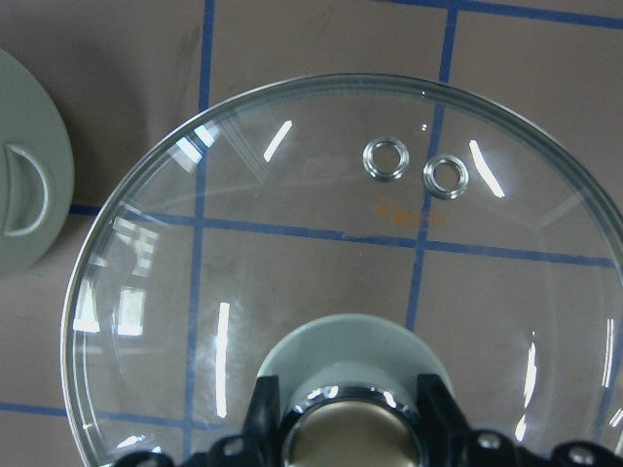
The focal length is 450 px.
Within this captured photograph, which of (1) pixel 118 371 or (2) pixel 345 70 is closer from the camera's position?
(1) pixel 118 371

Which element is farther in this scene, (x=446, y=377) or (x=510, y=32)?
(x=510, y=32)

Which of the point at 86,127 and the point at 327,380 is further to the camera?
the point at 86,127

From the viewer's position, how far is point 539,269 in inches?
16.76

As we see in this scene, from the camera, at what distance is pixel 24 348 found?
19.83 inches

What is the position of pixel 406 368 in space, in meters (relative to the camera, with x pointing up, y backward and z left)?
(-0.045, -0.147, -0.029)

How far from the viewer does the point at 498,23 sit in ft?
1.439

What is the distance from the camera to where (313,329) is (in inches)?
6.00

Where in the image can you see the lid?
(322, 214)

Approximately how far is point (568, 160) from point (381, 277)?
29.3 cm

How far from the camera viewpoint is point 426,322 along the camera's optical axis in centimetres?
48.0

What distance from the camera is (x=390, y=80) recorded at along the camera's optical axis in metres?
0.182

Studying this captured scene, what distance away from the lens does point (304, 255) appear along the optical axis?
0.417m

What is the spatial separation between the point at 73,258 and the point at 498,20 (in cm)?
50.1

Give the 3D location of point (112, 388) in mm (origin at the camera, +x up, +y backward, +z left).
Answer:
(-73, -205, 94)

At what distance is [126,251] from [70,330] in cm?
4.0

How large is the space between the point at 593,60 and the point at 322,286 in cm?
34.9

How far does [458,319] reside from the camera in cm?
46.9
